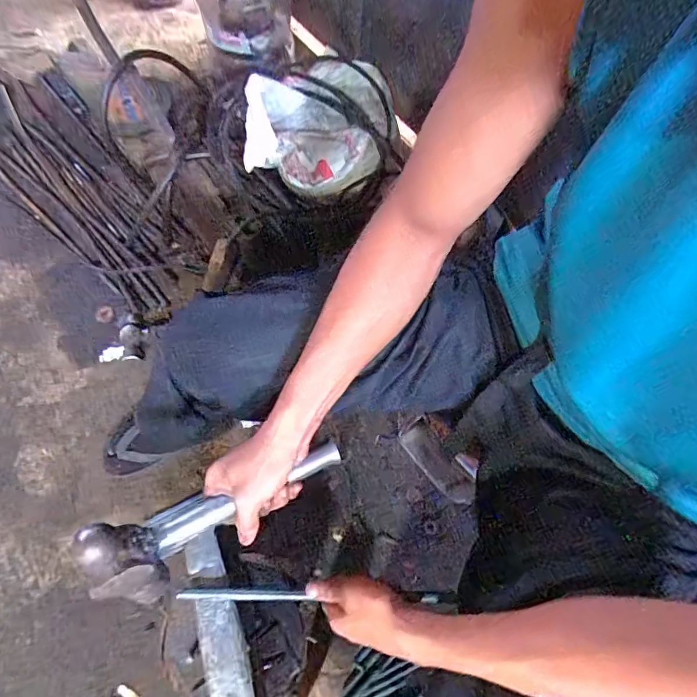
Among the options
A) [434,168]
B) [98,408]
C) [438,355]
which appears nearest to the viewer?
[434,168]

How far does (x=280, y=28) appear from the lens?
3.746 feet

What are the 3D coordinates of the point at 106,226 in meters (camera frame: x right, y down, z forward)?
(-0.625, -0.315, 1.120)

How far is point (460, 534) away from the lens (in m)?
0.828

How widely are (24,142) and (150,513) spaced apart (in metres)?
1.077

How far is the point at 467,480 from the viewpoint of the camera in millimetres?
860

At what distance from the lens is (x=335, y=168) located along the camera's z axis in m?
0.933

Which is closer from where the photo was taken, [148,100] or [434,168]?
[434,168]

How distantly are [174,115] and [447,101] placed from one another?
3.209ft

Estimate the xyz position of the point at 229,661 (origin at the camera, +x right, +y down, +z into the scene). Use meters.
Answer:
(-0.125, 0.330, 0.458)

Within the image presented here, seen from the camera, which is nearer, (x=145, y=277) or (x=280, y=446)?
(x=280, y=446)

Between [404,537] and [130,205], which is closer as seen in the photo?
[404,537]

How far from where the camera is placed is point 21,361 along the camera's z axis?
0.947 metres

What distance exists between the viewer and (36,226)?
44.21 inches

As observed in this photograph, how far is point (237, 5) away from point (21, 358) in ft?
3.266

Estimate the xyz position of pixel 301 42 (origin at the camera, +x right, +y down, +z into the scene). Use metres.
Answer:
(-0.145, -0.950, 1.348)

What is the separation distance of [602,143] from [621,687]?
339 millimetres

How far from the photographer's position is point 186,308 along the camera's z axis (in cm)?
100.8

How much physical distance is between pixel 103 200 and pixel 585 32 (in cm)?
118.7

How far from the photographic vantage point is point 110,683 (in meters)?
0.736

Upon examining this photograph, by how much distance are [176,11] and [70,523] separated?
1603 mm

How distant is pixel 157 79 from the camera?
0.947 m

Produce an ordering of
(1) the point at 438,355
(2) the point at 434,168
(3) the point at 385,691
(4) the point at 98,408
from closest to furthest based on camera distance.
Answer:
(2) the point at 434,168, (1) the point at 438,355, (3) the point at 385,691, (4) the point at 98,408
